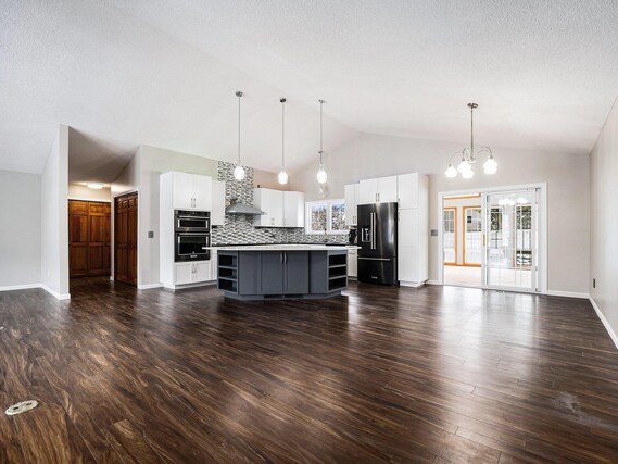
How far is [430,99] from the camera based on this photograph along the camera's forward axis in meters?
4.02

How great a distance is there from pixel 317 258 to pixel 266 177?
4228 millimetres

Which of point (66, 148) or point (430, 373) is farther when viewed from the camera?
point (66, 148)

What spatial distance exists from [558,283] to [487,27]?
485cm

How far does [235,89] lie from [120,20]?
1.88 meters

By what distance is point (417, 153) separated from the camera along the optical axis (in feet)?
22.6

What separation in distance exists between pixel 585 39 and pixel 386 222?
15.6ft

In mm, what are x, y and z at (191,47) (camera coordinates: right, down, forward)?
(-1601, -2534, 4545)

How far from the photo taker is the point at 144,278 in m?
6.61

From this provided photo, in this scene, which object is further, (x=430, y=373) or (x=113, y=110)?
(x=113, y=110)

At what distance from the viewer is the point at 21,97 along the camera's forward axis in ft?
15.7

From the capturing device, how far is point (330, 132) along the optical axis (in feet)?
25.1

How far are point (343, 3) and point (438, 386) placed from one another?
2900 millimetres

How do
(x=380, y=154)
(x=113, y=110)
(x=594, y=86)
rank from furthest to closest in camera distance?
(x=380, y=154) > (x=113, y=110) > (x=594, y=86)

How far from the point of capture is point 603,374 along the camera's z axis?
241cm

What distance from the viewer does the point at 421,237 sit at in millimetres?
6551

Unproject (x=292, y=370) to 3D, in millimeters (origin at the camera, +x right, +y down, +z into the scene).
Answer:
(-125, 1097, 2594)

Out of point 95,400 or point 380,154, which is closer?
point 95,400

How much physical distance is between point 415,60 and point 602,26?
4.60ft

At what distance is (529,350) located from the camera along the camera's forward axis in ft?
9.59

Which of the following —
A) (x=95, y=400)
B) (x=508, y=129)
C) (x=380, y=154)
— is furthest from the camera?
(x=380, y=154)

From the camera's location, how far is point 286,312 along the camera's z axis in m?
4.51

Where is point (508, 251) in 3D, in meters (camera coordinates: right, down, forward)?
(3.75, 0.37, 5.92)
